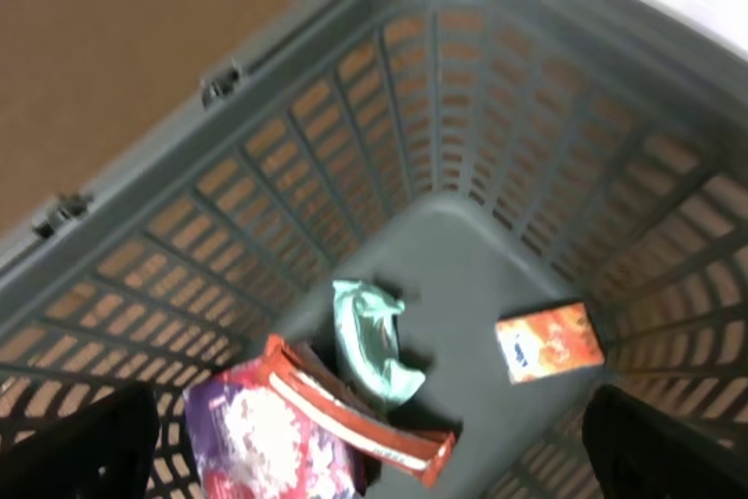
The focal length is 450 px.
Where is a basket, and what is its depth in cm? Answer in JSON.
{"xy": [507, 157], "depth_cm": 33.8}
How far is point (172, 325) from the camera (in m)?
0.33
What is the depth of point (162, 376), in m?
0.37
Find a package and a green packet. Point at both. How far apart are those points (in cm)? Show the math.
Package: at (547, 338), depth ≈ 37.5 cm
Green packet: at (387, 381), depth ≈ 38.8 cm
Gap in the image plane ≈ 13.9 cm
Depth gap = 38.8 − 37.5 = 1.3 cm
Straight-line distance = √(gap in the image plane² + depth gap²) = √(13.9² + 1.3²) = 14.0 cm
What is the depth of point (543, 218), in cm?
35.1
